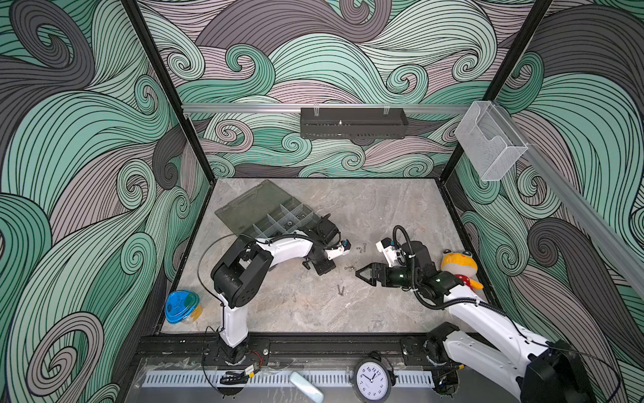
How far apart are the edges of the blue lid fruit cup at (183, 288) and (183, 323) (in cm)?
9.9
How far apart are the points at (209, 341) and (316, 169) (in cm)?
82.1
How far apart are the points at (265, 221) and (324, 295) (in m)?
0.395
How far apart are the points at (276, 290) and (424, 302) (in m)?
0.500
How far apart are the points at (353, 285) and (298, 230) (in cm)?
36.1
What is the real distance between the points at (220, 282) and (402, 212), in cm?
84.7
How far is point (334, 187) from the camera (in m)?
1.206
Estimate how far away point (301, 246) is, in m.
0.641
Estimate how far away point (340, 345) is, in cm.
78.1
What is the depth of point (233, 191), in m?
1.187
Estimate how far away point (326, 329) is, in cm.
79.8
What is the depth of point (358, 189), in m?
1.193
